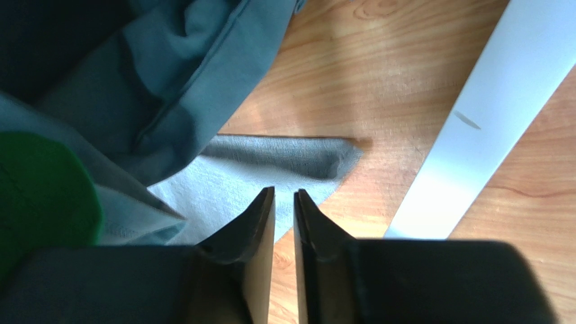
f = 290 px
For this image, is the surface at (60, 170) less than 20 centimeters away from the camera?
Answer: yes
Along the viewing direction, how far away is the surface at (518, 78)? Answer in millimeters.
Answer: 114 millimeters
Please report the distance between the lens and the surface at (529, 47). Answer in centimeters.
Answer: 10.8 centimeters
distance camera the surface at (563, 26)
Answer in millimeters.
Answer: 101 millimeters
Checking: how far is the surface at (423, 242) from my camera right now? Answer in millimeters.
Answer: 34 millimeters
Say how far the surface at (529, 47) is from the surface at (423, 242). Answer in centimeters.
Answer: 11.8 centimeters
